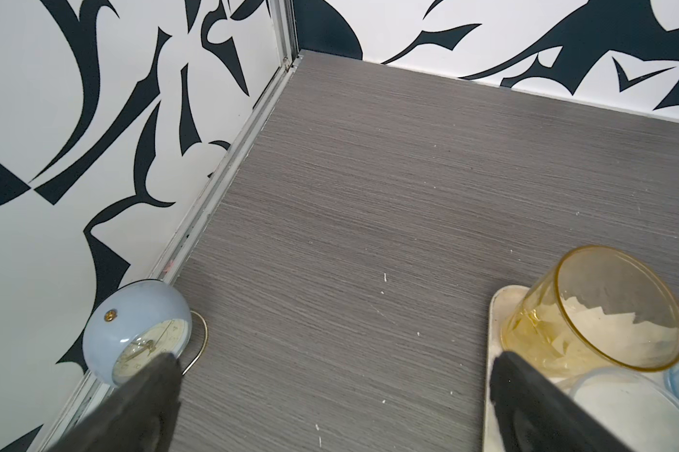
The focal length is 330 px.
How far apart sideways are the gripper tips and the pale blue alarm clock, and in what direction?
Left: 6.4 inches.
Depth to the pale blue alarm clock, please.
11.1 inches.
